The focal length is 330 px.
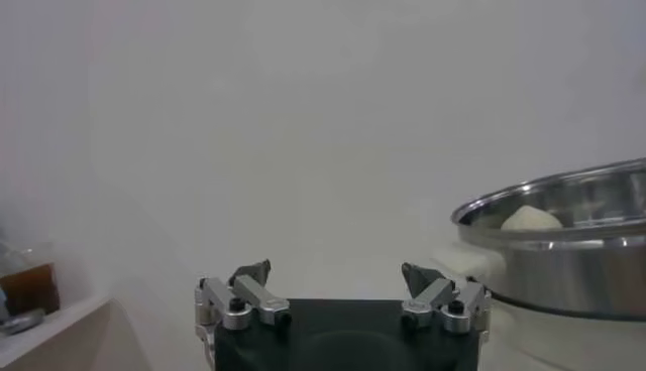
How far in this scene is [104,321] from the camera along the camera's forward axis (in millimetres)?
658

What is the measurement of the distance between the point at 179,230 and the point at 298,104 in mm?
340

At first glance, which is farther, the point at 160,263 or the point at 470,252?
the point at 160,263

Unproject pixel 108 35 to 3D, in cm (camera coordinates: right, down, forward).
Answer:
(-40.3, -28.2, 61.3)

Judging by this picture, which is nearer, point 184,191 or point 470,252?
point 470,252

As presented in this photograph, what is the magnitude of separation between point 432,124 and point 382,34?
0.663ft

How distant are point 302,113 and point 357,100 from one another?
0.11 meters

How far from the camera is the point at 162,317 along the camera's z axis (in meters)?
0.66

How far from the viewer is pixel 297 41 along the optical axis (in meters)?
0.64

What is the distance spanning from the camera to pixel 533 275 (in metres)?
0.29

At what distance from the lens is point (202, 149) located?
64.2 cm

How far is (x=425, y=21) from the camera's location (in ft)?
2.13

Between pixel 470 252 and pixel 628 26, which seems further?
pixel 628 26

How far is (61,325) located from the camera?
52.9cm

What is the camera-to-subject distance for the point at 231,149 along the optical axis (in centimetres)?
64.5

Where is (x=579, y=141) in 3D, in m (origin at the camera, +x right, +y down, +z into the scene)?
(0.532, -0.094, 0.684)

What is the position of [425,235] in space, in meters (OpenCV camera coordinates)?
(0.207, 0.100, 0.681)

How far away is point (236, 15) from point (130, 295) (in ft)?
1.92

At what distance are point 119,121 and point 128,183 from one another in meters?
0.12

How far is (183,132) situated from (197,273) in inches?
11.00

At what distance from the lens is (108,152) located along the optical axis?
631mm
